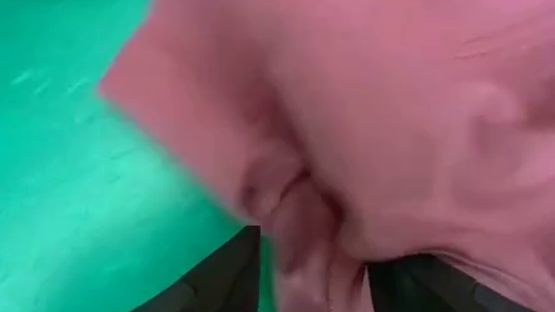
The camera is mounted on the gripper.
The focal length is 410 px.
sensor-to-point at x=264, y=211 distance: 0.116 metres
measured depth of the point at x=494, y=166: 0.118 metres
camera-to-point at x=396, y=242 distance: 0.096 metres
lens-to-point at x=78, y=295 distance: 0.113 metres
